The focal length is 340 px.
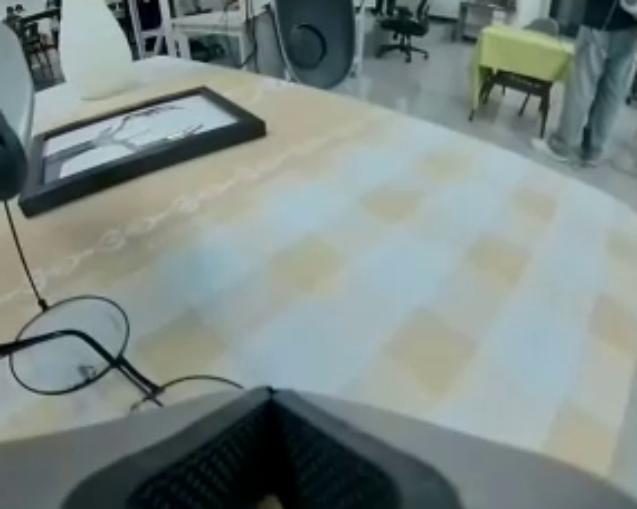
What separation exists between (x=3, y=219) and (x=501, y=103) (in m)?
3.38

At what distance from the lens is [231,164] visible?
0.24 metres

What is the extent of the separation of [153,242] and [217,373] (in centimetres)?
9.3

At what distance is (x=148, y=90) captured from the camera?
1.304 ft

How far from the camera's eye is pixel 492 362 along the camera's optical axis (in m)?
0.13

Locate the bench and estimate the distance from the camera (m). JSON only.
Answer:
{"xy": [452, 275], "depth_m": 0.162}

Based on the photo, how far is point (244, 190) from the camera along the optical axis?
213 mm

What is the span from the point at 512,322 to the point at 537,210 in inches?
3.91

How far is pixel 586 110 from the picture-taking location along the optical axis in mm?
1666

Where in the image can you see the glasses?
[77, 347]

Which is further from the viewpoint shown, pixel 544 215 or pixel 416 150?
pixel 416 150

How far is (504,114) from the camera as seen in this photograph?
8.151 feet

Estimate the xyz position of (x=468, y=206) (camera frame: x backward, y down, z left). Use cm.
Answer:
(-20.2, -2.9, -9.4)

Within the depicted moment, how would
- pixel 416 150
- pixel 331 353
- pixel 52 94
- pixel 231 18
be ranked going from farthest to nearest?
pixel 231 18 → pixel 52 94 → pixel 416 150 → pixel 331 353

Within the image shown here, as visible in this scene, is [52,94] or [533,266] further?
[52,94]

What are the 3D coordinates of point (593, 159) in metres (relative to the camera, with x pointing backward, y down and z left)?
(-1.892, -0.590, -1.863)

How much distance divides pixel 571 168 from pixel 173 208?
8.141 feet

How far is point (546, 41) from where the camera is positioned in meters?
1.80

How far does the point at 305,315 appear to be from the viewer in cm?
14.5
